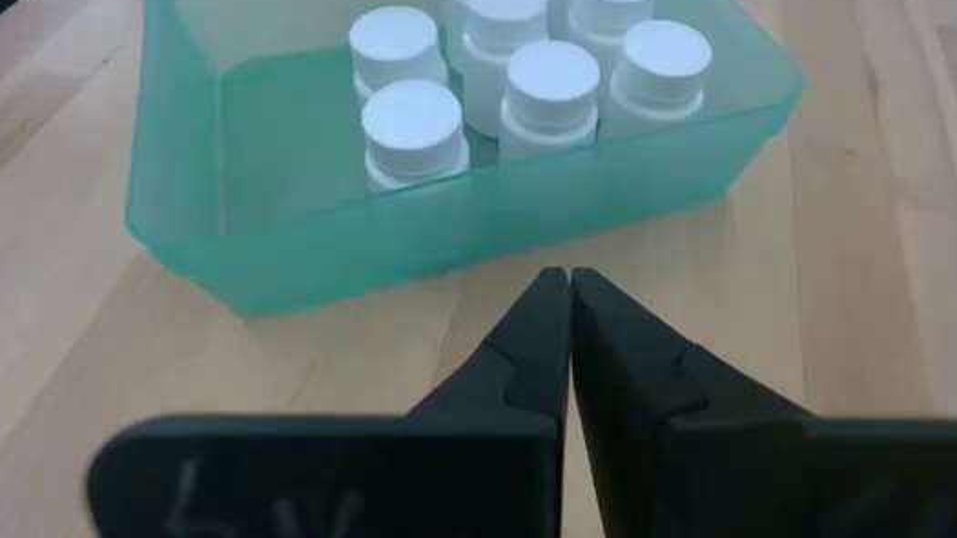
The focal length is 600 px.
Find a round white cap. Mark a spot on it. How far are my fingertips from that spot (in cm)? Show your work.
Where the fingertips would meet: pixel (566, 316), depth ≈ 10.9 cm
Round white cap: pixel (411, 115), depth ≈ 21.4 cm
Ahead = object depth - fingertip depth = 21.4 - 10.9 = 10.5 cm
Right of the fingertips ≈ -4.5 cm
Down from the fingertips ≈ -5.4 cm
Distance = √(ahead² + right² + down²) = √(10.5² + (-4.5)² + (-5.4)²) = 12.6 cm
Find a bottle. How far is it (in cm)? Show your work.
Location: (653, 101)
Edges: (613, 75), (703, 91)
Size in pixels = √((703 - 613)² + (91 - 75)²) = 91 px
True size ≈ 3.7 cm
Depth = focal length × true size / size in pixels = 600 × 3.7 / 91 = 24.4 cm
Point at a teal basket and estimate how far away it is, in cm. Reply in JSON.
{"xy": [274, 139], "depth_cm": 30.0}
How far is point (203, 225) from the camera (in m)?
0.251
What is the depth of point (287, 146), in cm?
29.8
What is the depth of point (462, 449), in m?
0.035
